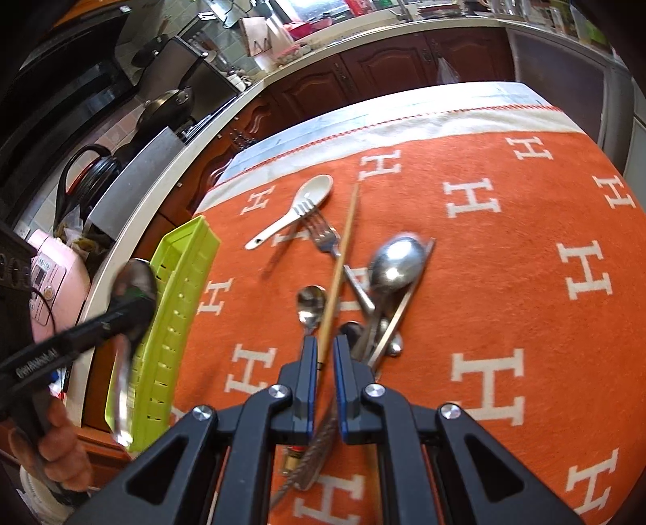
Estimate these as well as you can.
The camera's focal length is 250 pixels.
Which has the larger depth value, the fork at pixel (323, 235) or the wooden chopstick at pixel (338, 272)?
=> fork
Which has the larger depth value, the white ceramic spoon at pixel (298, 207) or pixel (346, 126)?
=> pixel (346, 126)
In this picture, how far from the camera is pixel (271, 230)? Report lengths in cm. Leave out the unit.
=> 22.6
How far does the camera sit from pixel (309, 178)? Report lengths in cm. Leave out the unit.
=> 29.4
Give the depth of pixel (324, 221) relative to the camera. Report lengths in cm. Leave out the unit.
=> 23.3
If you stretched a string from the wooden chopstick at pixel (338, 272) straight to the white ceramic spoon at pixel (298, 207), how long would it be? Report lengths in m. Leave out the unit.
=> 0.100
